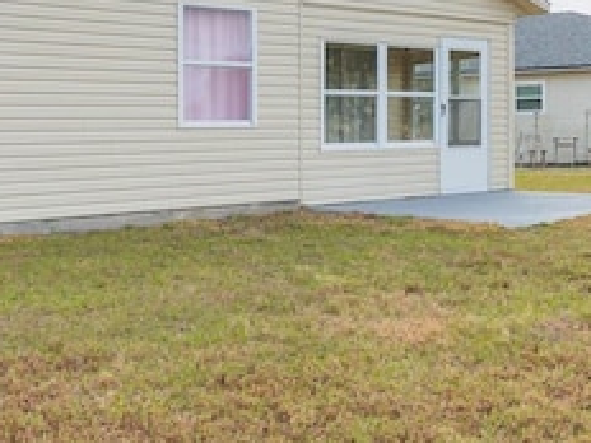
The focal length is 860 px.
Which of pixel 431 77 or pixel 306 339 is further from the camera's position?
pixel 431 77

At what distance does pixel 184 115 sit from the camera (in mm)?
9565

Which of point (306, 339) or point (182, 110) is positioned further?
point (182, 110)

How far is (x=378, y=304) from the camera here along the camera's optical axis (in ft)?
18.2

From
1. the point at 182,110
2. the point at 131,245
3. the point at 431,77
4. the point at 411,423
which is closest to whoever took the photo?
the point at 411,423

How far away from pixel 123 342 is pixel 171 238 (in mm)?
3551

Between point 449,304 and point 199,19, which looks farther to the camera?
point 199,19

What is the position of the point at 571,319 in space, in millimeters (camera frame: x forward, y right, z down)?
(5055, 1642, 580)

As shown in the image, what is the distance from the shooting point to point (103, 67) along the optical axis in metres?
9.00

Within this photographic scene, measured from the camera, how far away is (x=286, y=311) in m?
5.43

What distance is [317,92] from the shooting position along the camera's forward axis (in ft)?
34.0

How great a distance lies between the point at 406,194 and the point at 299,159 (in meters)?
1.70

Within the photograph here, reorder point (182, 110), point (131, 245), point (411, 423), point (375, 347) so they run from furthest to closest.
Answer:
point (182, 110), point (131, 245), point (375, 347), point (411, 423)

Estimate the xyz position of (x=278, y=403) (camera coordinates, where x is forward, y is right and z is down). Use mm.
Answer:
(3864, -54, 766)

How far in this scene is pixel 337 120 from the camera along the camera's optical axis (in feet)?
34.9

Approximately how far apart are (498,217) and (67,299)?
4.95 m

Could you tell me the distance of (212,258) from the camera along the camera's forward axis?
7.30 metres

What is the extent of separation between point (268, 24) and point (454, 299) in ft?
17.2

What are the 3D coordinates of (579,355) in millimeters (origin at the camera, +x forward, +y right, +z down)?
(4382, 1458, 682)

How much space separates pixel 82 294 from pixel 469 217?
4626 millimetres

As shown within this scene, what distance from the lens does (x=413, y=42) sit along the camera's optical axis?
10.9 m

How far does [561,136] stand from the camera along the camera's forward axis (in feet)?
71.2

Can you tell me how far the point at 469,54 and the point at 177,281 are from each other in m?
6.57
